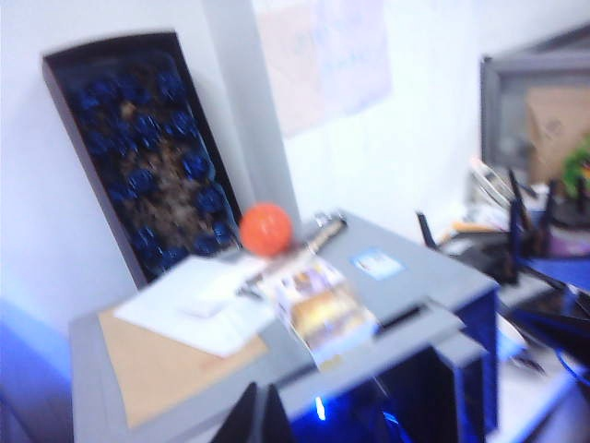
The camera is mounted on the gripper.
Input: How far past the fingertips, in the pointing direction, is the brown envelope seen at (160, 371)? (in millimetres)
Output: 241 mm
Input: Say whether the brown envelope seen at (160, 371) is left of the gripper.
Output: Yes
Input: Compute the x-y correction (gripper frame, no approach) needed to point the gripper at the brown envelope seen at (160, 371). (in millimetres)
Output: Left 141 mm, down 268 mm
